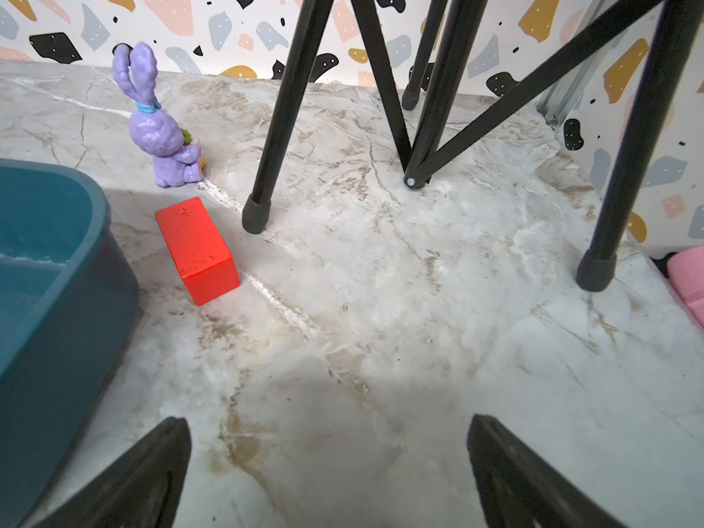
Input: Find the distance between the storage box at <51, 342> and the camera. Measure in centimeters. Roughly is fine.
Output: 10 centimeters
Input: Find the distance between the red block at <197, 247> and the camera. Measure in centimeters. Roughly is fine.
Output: 16 centimeters
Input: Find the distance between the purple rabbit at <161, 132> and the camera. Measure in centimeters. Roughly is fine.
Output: 20 centimeters
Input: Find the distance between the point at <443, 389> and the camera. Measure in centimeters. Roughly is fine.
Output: 16 centimeters
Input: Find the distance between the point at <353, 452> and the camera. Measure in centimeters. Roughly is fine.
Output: 14 centimeters
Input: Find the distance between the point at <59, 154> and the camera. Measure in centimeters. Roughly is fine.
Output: 24 centimeters
